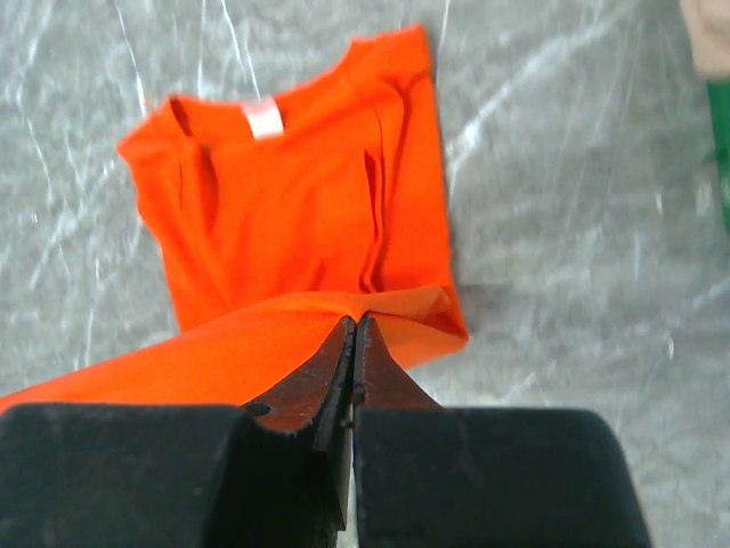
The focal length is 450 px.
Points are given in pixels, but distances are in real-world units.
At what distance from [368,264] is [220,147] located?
153mm

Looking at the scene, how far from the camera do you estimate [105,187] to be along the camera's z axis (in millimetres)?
397

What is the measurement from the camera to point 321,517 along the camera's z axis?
70 mm

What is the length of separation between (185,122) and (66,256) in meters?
0.178

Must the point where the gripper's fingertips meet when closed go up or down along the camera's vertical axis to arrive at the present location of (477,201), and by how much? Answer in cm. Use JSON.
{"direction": "up", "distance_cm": 6.6}

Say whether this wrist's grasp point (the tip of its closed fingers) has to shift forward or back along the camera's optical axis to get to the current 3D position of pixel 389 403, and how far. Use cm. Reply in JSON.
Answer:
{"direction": "back", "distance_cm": 7.0}

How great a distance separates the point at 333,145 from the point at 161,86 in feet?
0.564

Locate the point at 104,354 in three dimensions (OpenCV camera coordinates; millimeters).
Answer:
(-245, 75, 404)

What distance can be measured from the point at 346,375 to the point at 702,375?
275 millimetres

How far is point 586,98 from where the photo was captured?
0.938 feet

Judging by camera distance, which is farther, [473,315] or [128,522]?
[473,315]

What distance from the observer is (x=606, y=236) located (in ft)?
0.937

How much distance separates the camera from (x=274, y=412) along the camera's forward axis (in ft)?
0.242

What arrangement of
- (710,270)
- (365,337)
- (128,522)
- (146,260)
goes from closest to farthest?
(128,522) → (365,337) → (710,270) → (146,260)

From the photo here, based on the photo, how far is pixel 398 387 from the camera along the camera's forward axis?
8.8 centimetres

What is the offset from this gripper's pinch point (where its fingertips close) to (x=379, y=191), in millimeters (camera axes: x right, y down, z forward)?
(9, -75, 168)

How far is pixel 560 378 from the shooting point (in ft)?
0.971

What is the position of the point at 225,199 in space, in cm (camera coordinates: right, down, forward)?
(-11.6, -5.7, 35.0)

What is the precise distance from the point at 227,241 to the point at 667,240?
1.001 ft

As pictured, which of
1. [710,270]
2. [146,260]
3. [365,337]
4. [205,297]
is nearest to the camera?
[365,337]

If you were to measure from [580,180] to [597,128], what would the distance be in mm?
34

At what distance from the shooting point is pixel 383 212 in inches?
12.46

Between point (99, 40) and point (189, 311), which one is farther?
point (99, 40)

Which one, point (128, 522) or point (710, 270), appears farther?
point (710, 270)

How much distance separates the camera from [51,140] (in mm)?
414

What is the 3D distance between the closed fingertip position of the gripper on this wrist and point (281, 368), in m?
0.037

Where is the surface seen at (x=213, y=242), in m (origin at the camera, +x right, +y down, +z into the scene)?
(-0.126, -0.023, 0.353)
